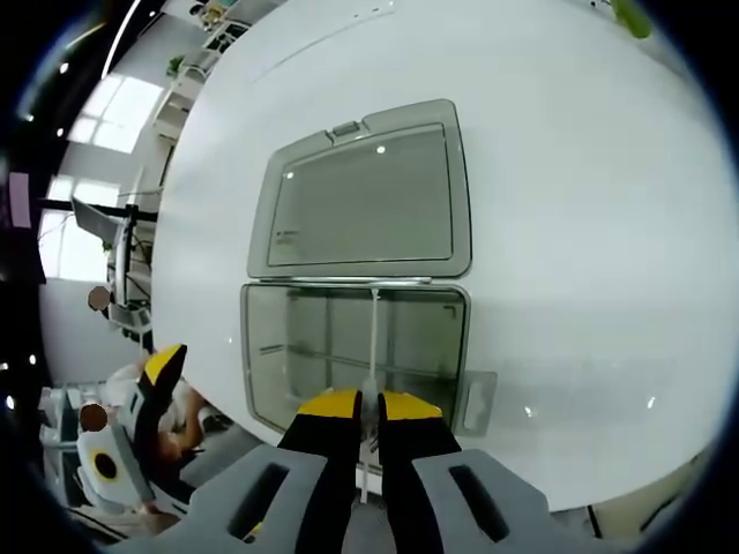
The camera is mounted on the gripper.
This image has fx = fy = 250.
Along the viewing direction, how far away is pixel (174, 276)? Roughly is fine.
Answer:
38 cm.
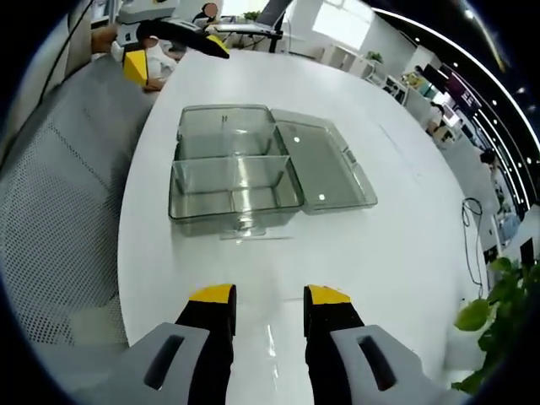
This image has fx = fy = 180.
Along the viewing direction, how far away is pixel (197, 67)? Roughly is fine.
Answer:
37 cm.
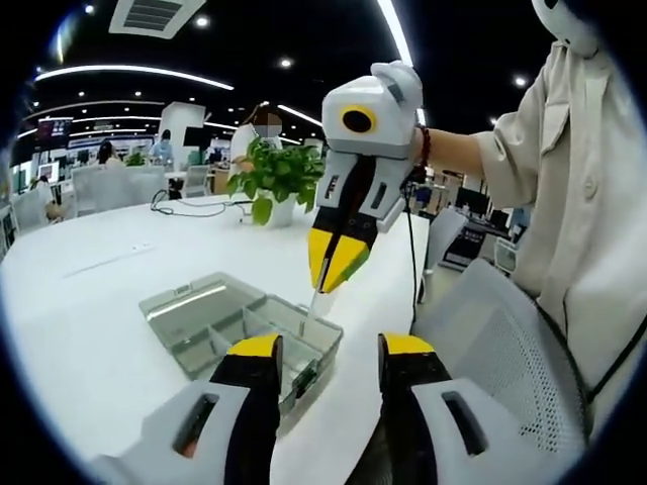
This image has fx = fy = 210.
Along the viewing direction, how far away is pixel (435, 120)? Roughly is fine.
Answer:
379 cm.
